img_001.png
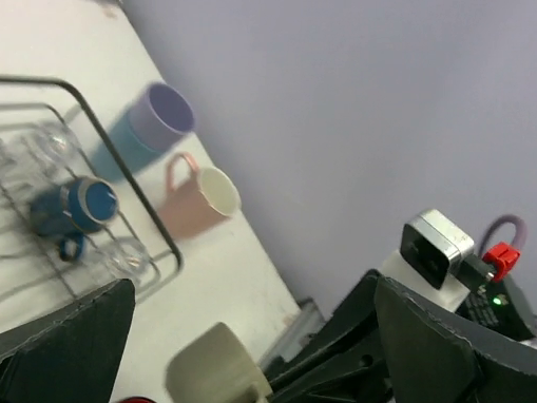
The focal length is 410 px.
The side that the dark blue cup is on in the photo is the left.
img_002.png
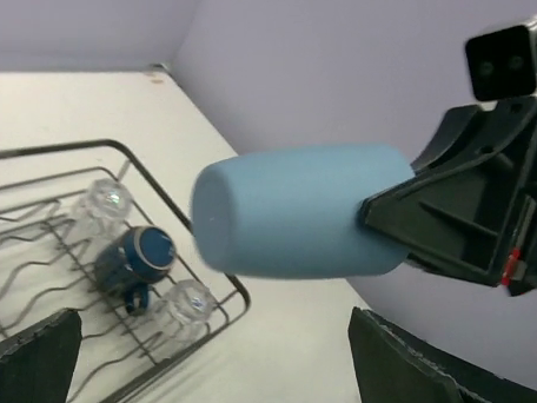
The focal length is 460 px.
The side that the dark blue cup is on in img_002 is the left.
